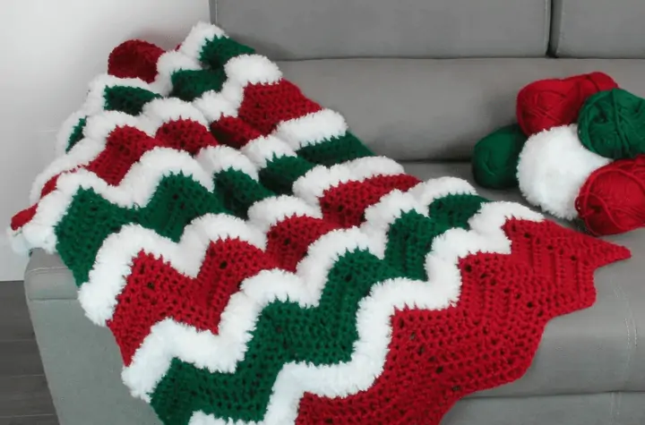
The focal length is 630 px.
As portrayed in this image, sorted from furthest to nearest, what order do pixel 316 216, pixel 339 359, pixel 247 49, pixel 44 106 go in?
pixel 44 106
pixel 247 49
pixel 316 216
pixel 339 359

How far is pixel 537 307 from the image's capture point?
97cm

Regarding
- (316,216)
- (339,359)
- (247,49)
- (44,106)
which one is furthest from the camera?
(44,106)

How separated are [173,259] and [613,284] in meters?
0.70

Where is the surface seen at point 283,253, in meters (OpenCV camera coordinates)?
(-0.06, 0.07, 1.05)

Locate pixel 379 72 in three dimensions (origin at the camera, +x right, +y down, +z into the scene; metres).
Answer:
(0.12, -0.30, 1.38)

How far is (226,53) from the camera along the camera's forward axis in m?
1.34

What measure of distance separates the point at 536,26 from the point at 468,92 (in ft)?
0.82

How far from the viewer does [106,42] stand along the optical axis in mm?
1598

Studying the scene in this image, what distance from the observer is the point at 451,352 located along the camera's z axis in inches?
37.1

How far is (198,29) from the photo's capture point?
1382 mm

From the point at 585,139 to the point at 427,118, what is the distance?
34cm

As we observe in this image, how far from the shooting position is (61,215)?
1009 mm

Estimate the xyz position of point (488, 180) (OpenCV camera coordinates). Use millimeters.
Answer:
(333, -65, 1269)

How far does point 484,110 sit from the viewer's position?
136 centimetres

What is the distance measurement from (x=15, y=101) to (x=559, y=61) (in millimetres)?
1336

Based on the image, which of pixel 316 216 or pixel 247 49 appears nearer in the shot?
pixel 316 216

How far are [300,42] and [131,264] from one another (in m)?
0.69

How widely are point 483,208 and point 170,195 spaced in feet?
1.78

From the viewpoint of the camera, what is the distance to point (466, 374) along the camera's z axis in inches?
37.8

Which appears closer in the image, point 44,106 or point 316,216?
point 316,216

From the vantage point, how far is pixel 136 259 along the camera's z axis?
3.15 ft

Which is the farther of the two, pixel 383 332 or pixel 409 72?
pixel 409 72
